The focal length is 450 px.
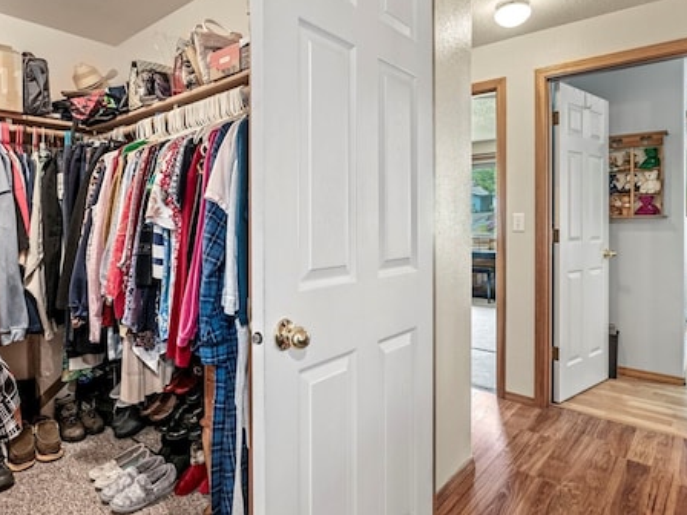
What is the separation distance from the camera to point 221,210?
150cm

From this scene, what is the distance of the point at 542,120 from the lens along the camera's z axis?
3.05 m

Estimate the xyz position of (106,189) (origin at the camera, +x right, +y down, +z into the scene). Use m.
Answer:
(-1.11, -0.32, 2.02)

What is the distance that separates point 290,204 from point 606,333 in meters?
3.42

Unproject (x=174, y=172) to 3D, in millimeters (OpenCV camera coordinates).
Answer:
(-653, -328, 1675)

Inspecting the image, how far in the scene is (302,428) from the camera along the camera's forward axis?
107 cm

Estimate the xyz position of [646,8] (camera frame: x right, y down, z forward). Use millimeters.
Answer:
(1784, -1487, 2793)

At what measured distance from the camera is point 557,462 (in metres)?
2.43

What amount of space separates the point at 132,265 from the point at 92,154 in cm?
80

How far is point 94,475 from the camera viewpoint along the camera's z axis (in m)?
2.03

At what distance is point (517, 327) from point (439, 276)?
1.49 m

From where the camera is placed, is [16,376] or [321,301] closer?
[321,301]

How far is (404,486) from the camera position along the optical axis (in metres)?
1.46

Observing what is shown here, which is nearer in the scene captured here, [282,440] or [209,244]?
[282,440]

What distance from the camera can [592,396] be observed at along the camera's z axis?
132 inches

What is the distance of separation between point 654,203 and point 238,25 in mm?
3269

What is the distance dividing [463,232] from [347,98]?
4.04 feet

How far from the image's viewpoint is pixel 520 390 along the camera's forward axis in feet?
10.5

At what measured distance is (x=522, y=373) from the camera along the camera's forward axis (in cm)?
319

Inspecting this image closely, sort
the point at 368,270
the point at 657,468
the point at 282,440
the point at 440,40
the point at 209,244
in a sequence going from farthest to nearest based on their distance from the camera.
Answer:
the point at 657,468 → the point at 440,40 → the point at 209,244 → the point at 368,270 → the point at 282,440

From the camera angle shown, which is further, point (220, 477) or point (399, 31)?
point (220, 477)

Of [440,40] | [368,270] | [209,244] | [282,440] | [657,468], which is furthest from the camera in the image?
[657,468]

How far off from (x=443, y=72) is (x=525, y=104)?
142 cm
